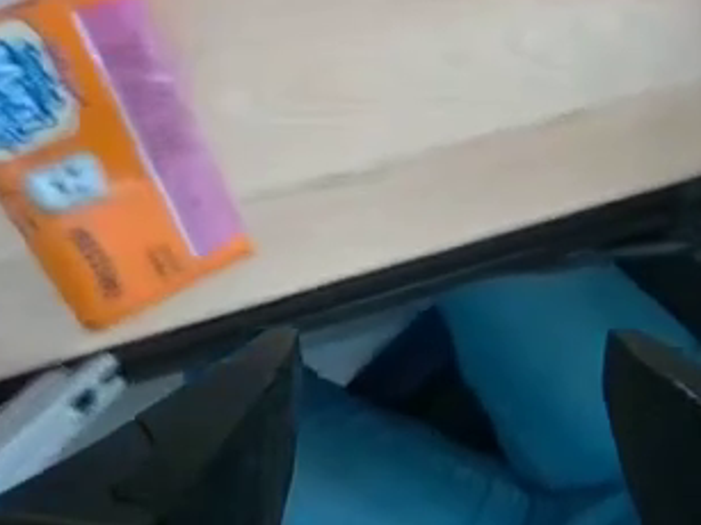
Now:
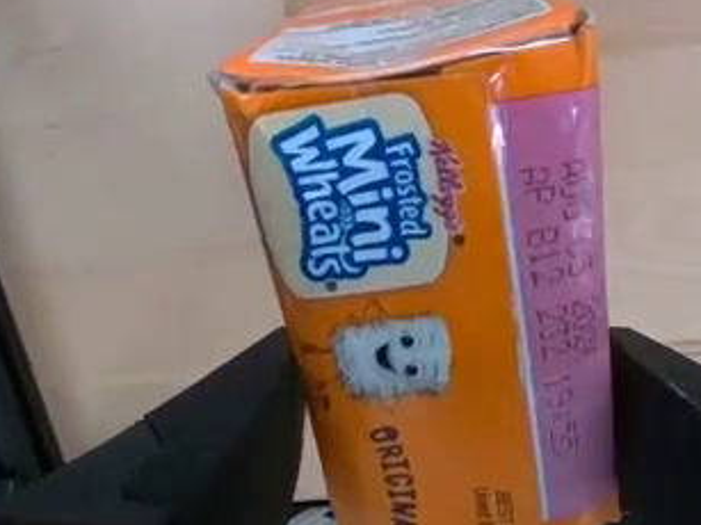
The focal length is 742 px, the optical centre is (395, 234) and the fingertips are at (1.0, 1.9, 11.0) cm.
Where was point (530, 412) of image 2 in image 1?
[162, 191]
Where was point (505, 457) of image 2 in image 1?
[156, 223]
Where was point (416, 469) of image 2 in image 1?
[104, 249]
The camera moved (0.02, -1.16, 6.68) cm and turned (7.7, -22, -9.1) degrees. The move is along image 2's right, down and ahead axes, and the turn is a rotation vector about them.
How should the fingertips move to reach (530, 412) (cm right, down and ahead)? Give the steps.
Match in image 1: (162, 191)
Lens distortion: small
Without the rotation = (162, 191) rotated by (-7.7, 22, 9.1) degrees = (455, 279)
Parallax in y = 279 - 412 = -133 px
Pixels from centre = 279 - 234 = 45 px
Depth = (focal length * move down - pixels from centre * move ahead) / parallax = (742 * (-1.16) - 45 * 6.68) / (-133) = (-860.72 - 300.6) / (-133) = -1161.32 / (-133) = 8.7 cm
Right of the camera = (x - centre x) * depth / focal length = (530 - 395) * 8.7 / 742 = 1.6 cm
Down from the camera = (y - centre y) * depth / focal length = (412 - 234) * 8.7 / 742 = 2.1 cm
From the fingertips = (right, down, depth) - fingertips = (1.6, 2.1, 8.7) - (1.0, 1.9, 11.0) = (0.6, 0.2, -2.3) cm
Between the fingers? yes
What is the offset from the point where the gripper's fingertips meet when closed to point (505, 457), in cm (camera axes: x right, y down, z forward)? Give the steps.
Match in image 1: (156, 223)
Lens distortion: small
Without the rotation = (156, 223) rotated by (-7.7, 22, 9.1) degrees = (444, 308)
Parallax in y = 308 - 457 = -149 px
Pixels from centre = 308 - 234 = 74 px
Depth = (focal length * move down - pixels from centre * move ahead) / parallax = (742 * (-1.16) - 74 * 6.68) / (-149) = (-860.72 - 494.32) / (-149) = -1355.04 / (-149) = 9.1 cm
Right of the camera = (x - centre x) * depth / focal length = (505 - 395) * 9.1 / 742 = 1.3 cm
Down from the camera = (y - centre y) * depth / focal length = (457 - 234) * 9.1 / 742 = 2.7 cm
From the fingertips = (right, down, depth) - fingertips = (1.3, 2.7, 9.1) - (1.0, 1.9, 11.0) = (0.3, 0.8, -1.9) cm
Between the fingers? yes
